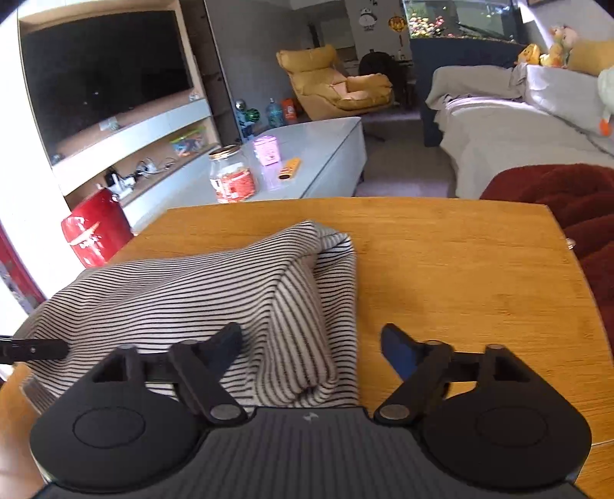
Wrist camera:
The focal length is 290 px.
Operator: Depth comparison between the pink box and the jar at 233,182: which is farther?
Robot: The pink box
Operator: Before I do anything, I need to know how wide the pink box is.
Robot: 79 mm
